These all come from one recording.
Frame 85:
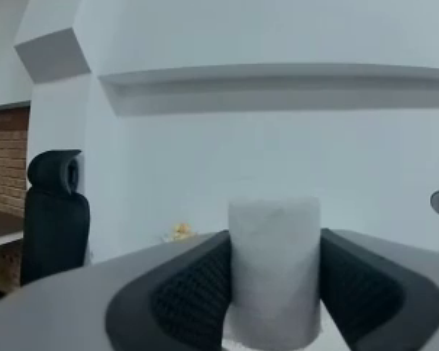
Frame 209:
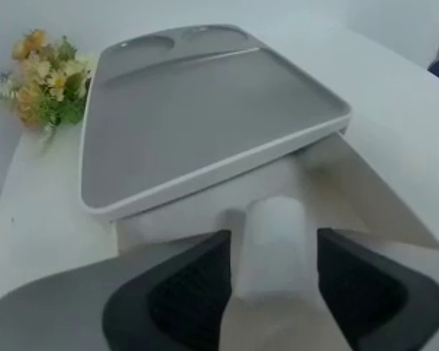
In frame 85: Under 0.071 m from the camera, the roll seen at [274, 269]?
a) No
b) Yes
a) No

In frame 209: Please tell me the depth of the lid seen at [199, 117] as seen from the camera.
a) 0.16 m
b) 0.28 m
a) 0.16 m

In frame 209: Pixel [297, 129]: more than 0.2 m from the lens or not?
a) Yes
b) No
b) No

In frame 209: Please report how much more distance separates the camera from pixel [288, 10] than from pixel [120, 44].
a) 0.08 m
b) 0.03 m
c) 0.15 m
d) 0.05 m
c) 0.15 m

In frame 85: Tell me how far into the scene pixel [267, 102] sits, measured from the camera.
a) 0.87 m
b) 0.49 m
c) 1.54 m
a) 0.87 m

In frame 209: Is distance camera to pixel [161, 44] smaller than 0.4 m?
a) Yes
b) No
a) Yes

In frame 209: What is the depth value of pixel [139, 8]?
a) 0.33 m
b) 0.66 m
a) 0.33 m

